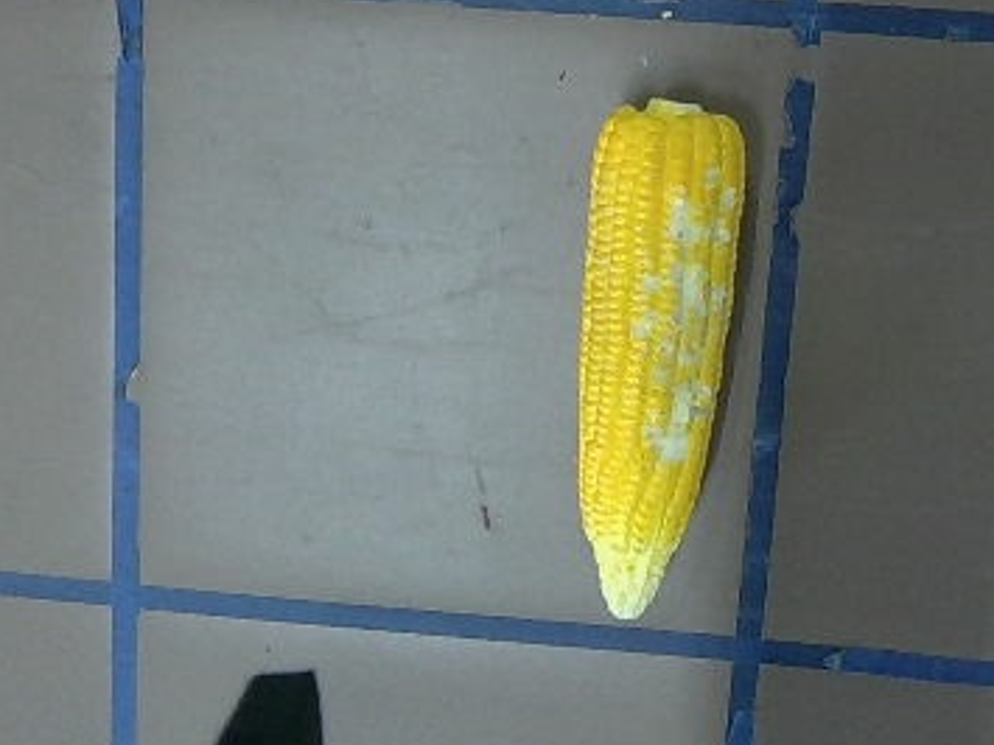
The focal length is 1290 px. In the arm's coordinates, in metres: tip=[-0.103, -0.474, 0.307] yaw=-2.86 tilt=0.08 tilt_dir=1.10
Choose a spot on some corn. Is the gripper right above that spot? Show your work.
Corn: at (656, 396)
Where the gripper would land: (691, 271)
Error right in the image: about -0.011 m
Error up in the image: about -0.043 m
Image right, in the arm's axes = (cos(yaw), sin(yaw)) = (cos(-2.86), sin(-2.86)) = (-0.961, -0.278)
Image up, in the arm's axes = (-sin(yaw), cos(yaw)) = (0.278, -0.961)
Move = error right * image right + error up * image up = -0.011 * (-0.961, -0.278) + (-0.043) * (0.278, -0.961) = (-0.001, 0.044) m
Goal = tip + move = (-0.103, -0.474) + (-0.001, 0.044) = (-0.104, -0.430) m
Length of the move = sqrt((-0.001)^2 + 0.044^2) = 0.044 m
Lined up (within 0.02 m)? 0.044 >= 0.02, so no
